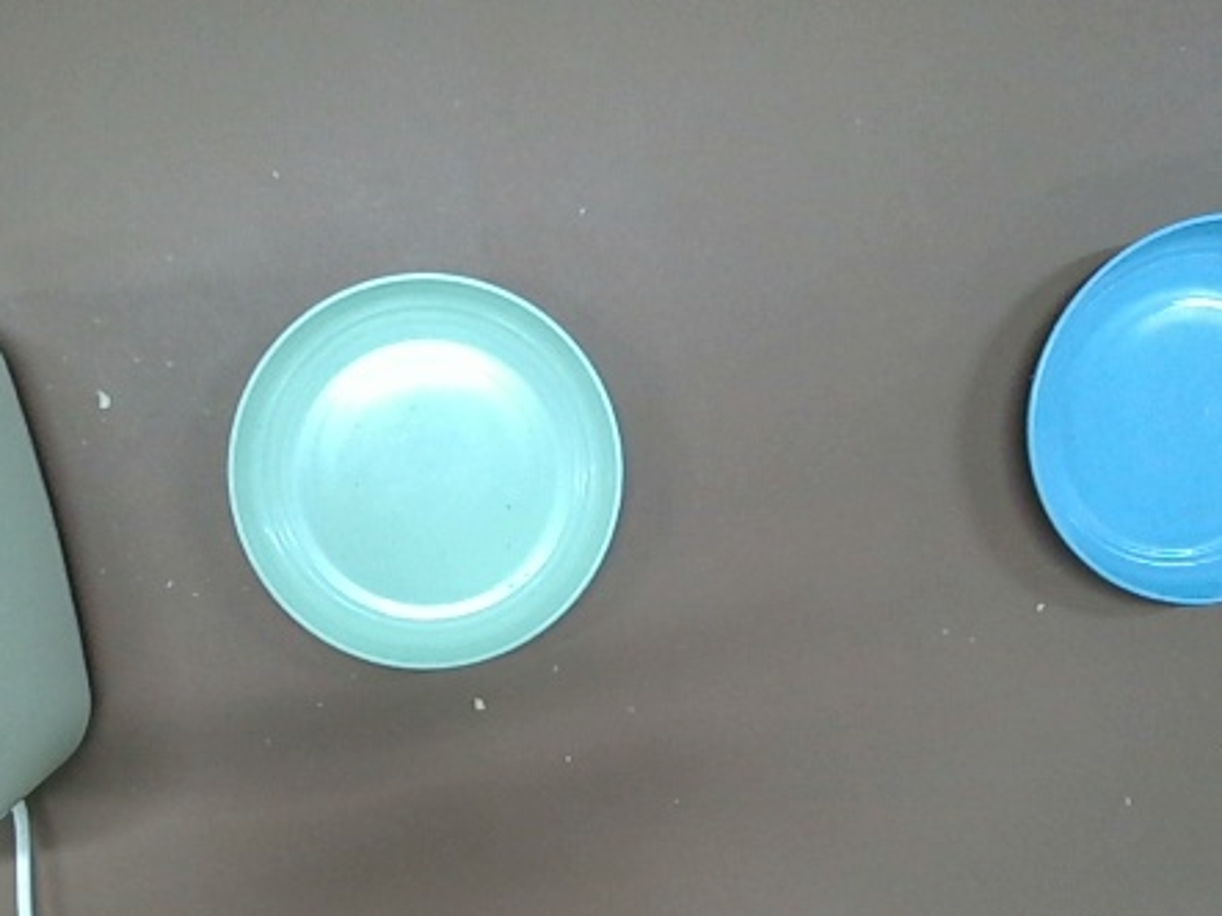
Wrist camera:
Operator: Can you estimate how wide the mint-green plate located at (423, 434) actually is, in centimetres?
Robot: 20 centimetres.
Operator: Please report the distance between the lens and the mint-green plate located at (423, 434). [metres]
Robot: 0.55 metres.
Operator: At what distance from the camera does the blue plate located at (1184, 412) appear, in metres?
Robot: 0.56 metres.
